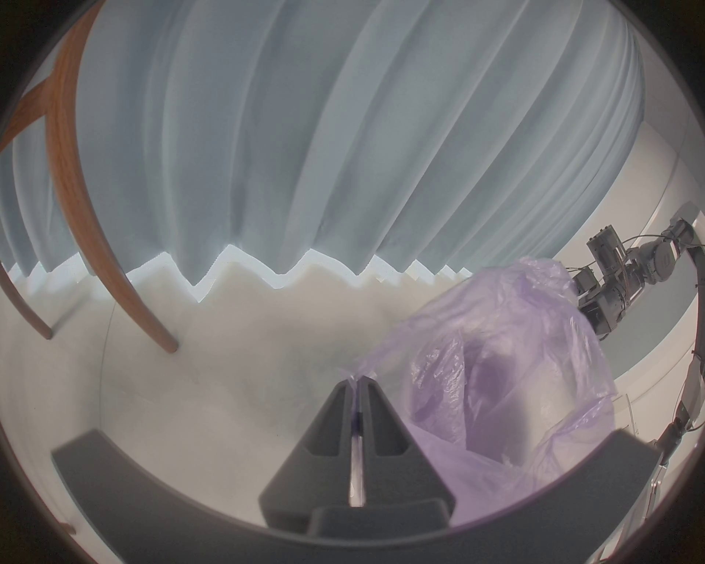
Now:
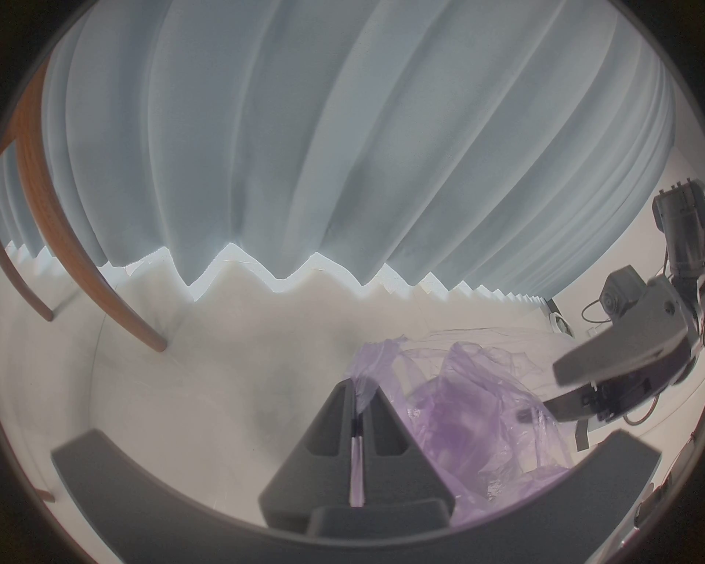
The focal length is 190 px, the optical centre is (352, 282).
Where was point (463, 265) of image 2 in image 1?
[444, 250]
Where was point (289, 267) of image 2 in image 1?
[287, 264]
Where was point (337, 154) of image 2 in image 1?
[330, 156]
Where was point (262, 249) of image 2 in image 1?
[261, 248]
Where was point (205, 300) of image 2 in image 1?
[209, 300]
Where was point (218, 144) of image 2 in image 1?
[221, 150]
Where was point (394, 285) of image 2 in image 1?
[385, 274]
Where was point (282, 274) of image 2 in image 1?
[282, 270]
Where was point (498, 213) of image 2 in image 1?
[472, 200]
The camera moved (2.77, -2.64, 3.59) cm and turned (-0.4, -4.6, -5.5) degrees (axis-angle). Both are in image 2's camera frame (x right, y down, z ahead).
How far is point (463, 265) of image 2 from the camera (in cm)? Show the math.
Match in image 1: (444, 250)
Lens distortion: too large to triangulate
Depth ≈ 57.1 cm
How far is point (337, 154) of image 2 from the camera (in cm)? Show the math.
Match in image 1: (330, 156)
Lens distortion: too large to triangulate
Depth ≈ 25.2 cm
